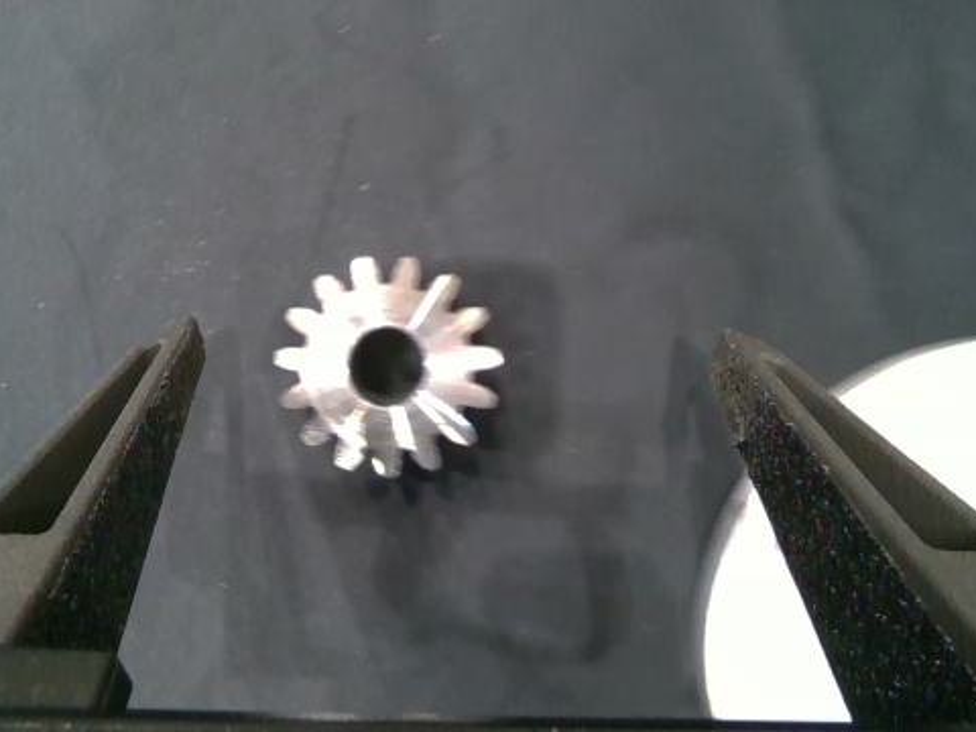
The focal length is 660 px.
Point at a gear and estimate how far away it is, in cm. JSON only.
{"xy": [383, 334], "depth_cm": 12.5}
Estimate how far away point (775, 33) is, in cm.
14.6
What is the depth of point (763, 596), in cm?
14.5
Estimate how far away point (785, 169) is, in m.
0.148
